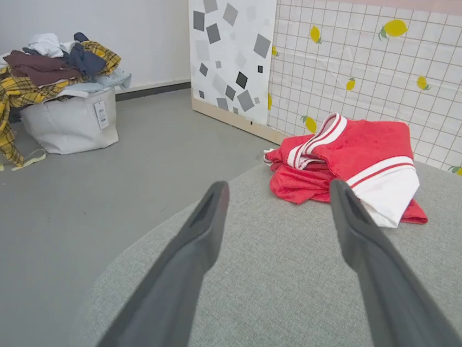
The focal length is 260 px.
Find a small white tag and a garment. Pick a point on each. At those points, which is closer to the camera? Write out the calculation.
Small white tag: at (100, 108), depth ≈ 112.8 cm
Garment: at (358, 151), depth ≈ 36.2 cm
Depths: 36.2 < 112.8
Closer: garment
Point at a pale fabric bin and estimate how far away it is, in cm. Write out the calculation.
Location: (61, 121)
Edge pixels: (67, 100), (78, 152)
Size in the image = √((78 − 67)² + (152 − 100)²) = 53 px
True size ≈ 23.1 cm
Depth = focal length × true size / size in the image = 260 × 23.1 / 53 = 113.3 cm
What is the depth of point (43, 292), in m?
0.624
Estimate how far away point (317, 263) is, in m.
0.263
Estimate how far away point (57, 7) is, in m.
1.284
